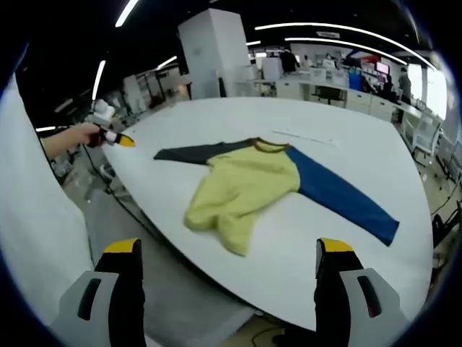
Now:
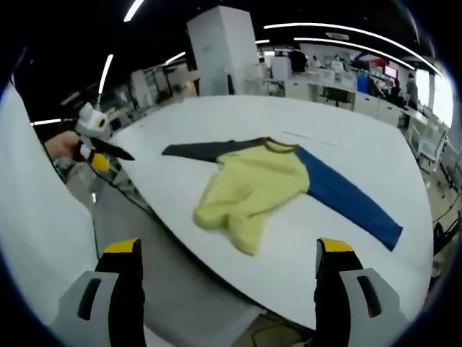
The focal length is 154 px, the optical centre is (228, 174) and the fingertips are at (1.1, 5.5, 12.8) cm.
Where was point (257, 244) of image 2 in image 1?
[247, 245]
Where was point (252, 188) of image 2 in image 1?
[241, 189]
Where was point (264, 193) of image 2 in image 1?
[254, 193]
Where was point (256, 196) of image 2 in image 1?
[245, 197]
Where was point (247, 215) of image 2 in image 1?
[236, 216]
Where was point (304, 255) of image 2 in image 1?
[297, 254]
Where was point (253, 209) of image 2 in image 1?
[242, 209]
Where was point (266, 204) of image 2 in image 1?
[256, 204]
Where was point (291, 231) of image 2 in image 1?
[281, 231]
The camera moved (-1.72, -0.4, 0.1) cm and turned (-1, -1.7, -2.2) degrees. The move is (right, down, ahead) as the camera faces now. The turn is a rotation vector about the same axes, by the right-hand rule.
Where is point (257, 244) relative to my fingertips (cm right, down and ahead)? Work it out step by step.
In image 1: (247, 245)
Lens distortion: small
With the camera's turn undone = (247, 245) rotated by (1, 1.7, 2.2) degrees = (249, 243)
Disparity in x = 249 - 257 = -8 px, too small to triangulate
Estimated depth ~ 28.1 cm
Right of the camera ~ 5.8 cm
Down from the camera ~ 14.2 cm
Offset = (right, down, depth) - fingertips = (5.8, 14.2, 28.1) - (1.1, 5.5, 12.8) = (4.7, 8.7, 15.3) cm
Between the fingers? no
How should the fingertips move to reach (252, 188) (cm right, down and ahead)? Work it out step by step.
In image 1: (241, 189)
Lens distortion: small
With the camera's turn undone = (241, 189) rotated by (1, 1.7, 2.2) degrees = (245, 187)
Disparity in x = 245 - 252 = -7 px, too small to triangulate
Estimated depth ~ 37.4 cm
Right of the camera = (x - centre x) * depth / focal length = (252 - 228) * 37.4 / 154 = 5.8 cm
Down from the camera = (y - centre y) * depth / focal length = (188 - 174) * 37.4 / 154 = 3.4 cm
Offset = (right, down, depth) - fingertips = (5.8, 3.4, 37.4) - (1.1, 5.5, 12.8) = (4.7, -2.1, 24.6) cm
Between the fingers? no
